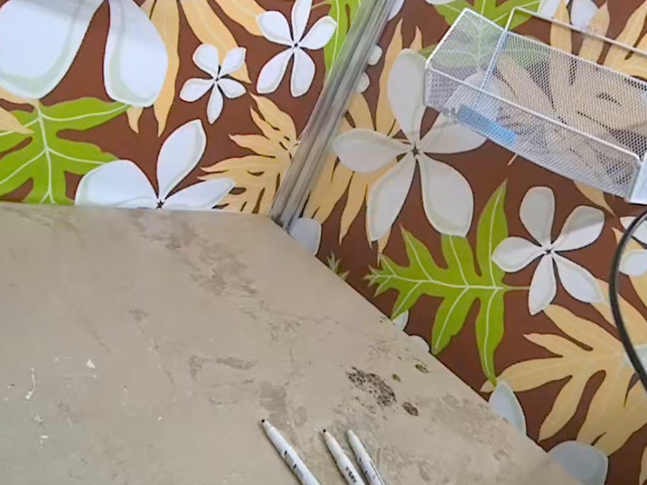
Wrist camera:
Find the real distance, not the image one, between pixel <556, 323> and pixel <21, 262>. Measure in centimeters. about 57.6 cm
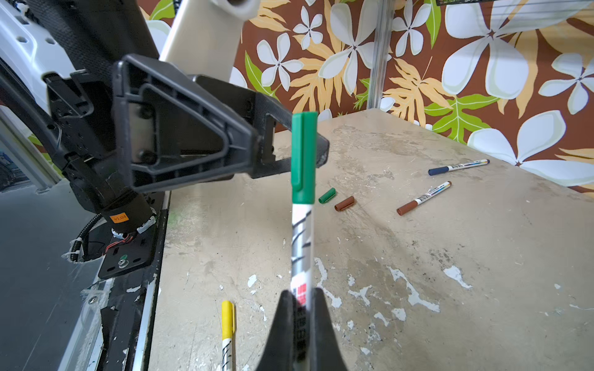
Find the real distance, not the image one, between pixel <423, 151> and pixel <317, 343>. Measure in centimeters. about 56.8 cm
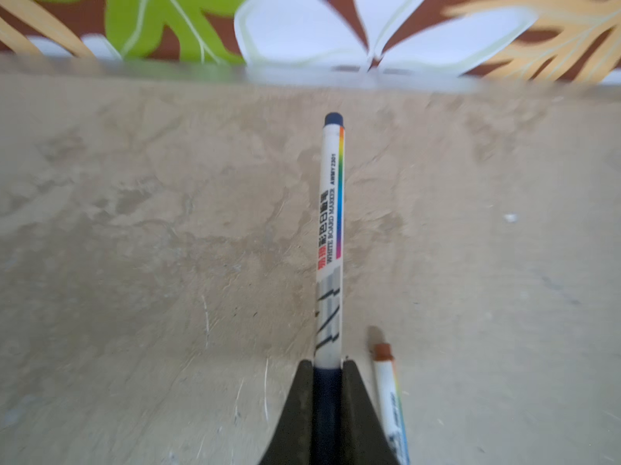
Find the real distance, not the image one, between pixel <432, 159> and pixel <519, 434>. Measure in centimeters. about 15.8 cm
